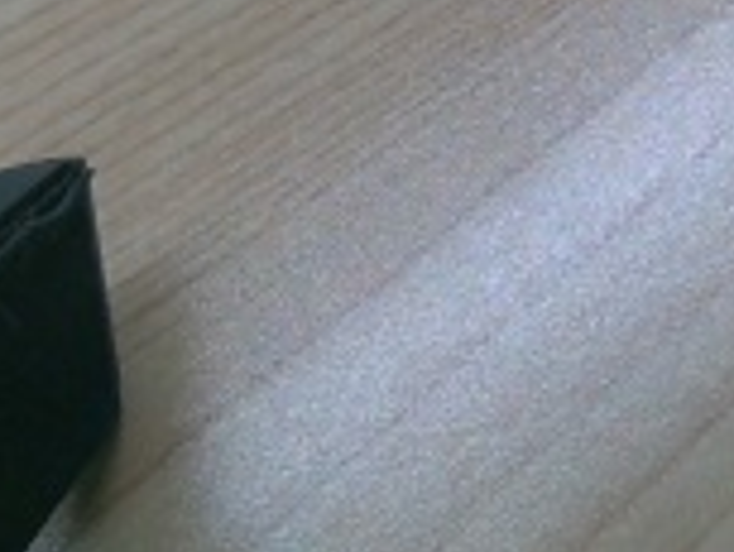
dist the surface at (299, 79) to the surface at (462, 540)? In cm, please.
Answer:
approx. 5.0 centimetres
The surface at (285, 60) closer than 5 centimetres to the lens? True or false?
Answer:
false
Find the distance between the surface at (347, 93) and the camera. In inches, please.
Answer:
approx. 4.3 inches
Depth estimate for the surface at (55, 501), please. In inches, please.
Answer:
approx. 3.3 inches
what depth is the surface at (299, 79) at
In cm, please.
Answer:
approx. 11.0 centimetres
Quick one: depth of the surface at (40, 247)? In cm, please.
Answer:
approx. 8.0 centimetres
